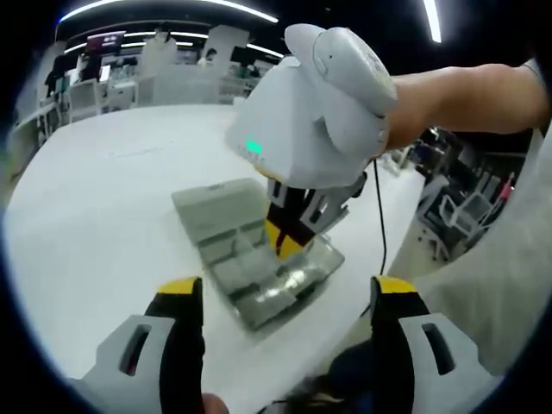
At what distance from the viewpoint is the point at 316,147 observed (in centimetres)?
6.8

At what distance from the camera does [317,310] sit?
21.3 centimetres

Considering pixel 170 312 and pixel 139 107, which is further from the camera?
pixel 139 107

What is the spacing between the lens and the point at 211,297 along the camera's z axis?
18.9 centimetres

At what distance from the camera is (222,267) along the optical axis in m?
0.226

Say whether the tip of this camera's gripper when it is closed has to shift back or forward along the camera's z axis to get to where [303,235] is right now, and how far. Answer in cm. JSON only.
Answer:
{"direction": "forward", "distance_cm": 3.8}

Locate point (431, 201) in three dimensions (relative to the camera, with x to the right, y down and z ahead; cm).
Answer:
(223.7, 1.2, 211.3)

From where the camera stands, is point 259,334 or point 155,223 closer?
point 259,334

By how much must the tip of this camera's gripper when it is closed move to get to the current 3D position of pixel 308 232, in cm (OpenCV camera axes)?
(2.4, -2.2, 3.5)

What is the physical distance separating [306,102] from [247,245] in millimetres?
189

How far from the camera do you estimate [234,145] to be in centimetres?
8.2

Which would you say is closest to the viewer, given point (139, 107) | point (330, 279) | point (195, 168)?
point (330, 279)

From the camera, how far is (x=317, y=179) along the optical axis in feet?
0.251

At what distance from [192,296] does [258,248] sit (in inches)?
7.52

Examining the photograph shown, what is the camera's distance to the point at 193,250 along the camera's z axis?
231mm

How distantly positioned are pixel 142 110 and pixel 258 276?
987mm

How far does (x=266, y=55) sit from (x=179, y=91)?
12.650ft

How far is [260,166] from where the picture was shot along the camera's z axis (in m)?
0.079

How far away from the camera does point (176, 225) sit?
0.829ft

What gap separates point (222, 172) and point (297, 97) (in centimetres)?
37.7

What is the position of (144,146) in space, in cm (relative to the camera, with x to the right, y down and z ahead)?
(-40.2, -15.7, 39.9)

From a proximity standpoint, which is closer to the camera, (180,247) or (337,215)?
(337,215)

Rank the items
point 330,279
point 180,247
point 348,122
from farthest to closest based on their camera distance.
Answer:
point 330,279
point 180,247
point 348,122

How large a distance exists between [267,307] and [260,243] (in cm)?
10.4

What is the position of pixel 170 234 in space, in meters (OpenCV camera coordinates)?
(-0.172, 0.051, 0.236)

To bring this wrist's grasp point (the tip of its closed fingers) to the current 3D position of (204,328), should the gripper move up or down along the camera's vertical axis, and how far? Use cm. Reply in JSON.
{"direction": "down", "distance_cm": 9.3}

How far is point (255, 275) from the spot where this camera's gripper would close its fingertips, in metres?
0.125
